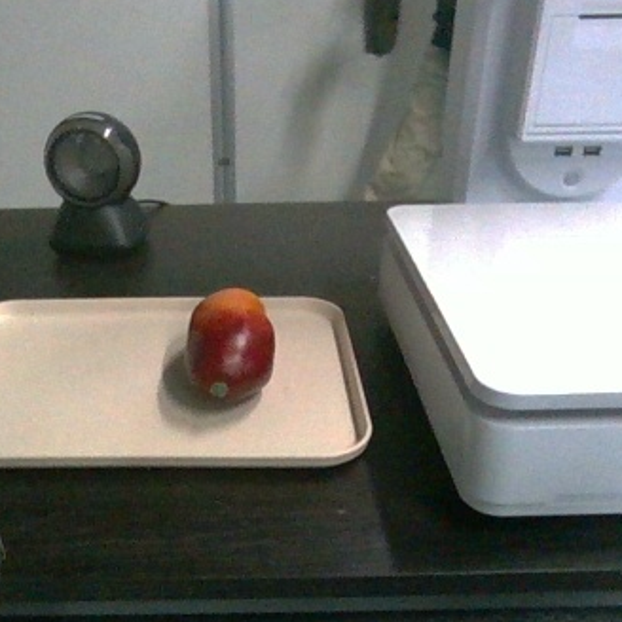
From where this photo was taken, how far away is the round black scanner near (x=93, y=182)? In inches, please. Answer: 29.4 in
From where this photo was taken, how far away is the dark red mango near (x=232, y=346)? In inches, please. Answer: 19.5 in
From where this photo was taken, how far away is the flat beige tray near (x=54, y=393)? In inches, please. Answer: 21.1 in
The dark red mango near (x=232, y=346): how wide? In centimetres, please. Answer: 5.9 cm
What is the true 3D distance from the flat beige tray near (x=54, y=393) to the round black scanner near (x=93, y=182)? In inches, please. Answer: 11.4 in
